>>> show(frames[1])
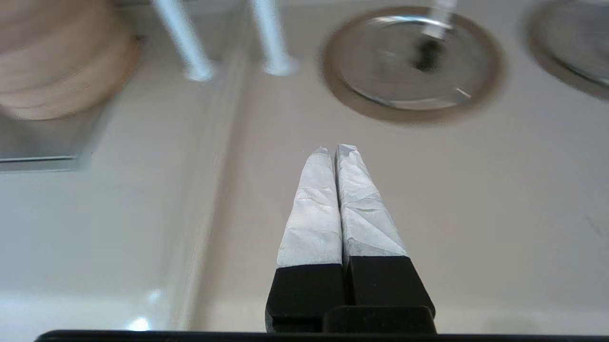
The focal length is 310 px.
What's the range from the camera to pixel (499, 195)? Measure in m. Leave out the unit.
0.380
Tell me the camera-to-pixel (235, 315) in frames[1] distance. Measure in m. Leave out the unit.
0.335
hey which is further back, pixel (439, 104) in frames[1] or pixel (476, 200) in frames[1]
pixel (439, 104) in frames[1]
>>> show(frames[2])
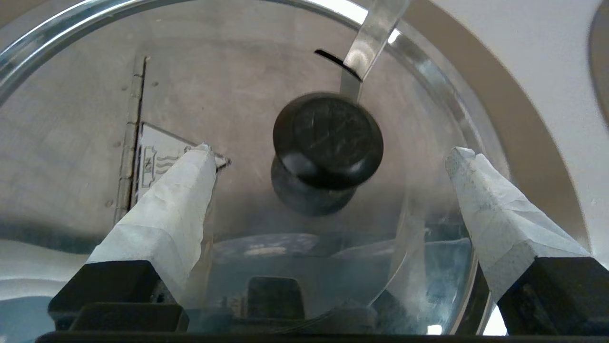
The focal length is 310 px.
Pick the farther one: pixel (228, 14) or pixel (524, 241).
pixel (228, 14)
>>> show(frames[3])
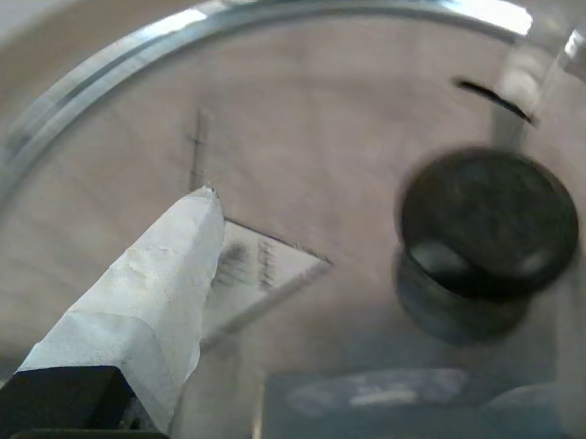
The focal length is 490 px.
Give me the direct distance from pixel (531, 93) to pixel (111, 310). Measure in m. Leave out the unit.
0.146
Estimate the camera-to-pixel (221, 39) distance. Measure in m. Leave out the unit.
0.191
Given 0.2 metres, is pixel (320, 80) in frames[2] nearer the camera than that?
yes
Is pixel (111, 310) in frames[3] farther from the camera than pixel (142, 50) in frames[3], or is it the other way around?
pixel (142, 50) in frames[3]
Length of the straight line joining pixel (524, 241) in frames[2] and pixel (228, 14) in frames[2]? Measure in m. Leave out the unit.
0.173
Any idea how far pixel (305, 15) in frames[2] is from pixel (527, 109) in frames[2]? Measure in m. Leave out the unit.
0.135
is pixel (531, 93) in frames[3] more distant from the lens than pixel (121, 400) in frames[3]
yes
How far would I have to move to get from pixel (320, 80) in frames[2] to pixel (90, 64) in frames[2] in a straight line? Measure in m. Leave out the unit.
0.115
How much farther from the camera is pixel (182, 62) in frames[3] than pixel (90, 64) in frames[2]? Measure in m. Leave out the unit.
0.039
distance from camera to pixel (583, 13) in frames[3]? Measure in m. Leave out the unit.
0.163
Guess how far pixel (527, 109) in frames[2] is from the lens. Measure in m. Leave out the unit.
0.168
